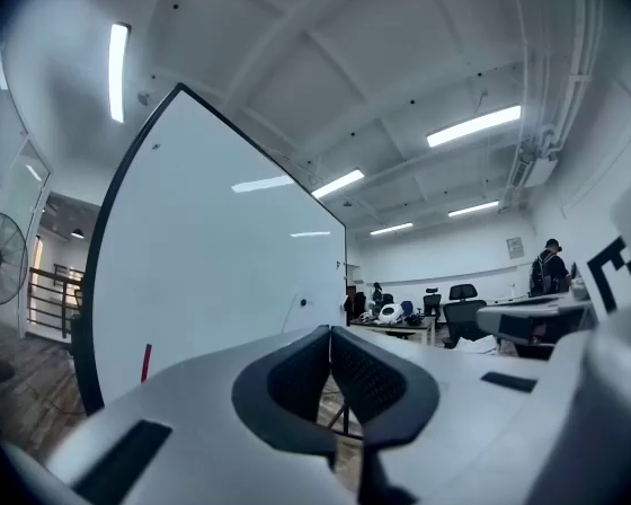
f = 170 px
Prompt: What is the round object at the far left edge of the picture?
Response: It is a fan with a circular guard.

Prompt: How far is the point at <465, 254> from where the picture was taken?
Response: approx. 431.8 cm

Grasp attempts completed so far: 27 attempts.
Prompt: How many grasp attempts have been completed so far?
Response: 27 attempts

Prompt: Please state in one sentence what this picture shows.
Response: The picture shows a wide-angle view of an indoor workspace with a large whiteboard, desks, office chairs and a person in the background, with dark gripper jaws in the foreground.

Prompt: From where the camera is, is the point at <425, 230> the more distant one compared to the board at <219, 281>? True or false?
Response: true

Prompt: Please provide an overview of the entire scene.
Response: The scene is a bright room with white walls, a white ceiling and several long ceiling lights. A large white panel with a dark frame stands on the left, while desks, black chairs and a person in dark clothing appear towards the right. Dark gripper jaws are visible at the bottom centre.

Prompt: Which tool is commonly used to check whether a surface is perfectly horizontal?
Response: A spirit level

